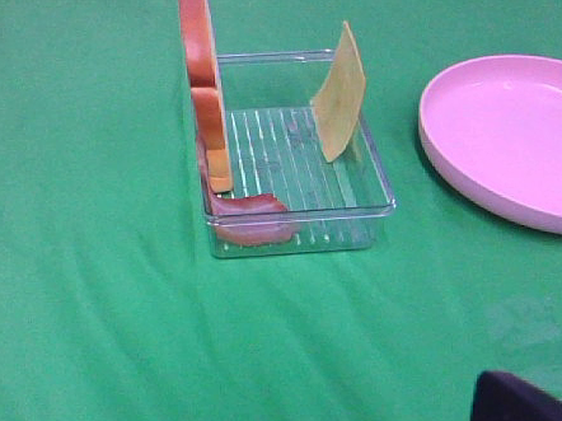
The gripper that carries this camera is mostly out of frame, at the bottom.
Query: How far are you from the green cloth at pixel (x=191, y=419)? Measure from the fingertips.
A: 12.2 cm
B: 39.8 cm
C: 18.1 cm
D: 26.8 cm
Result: D
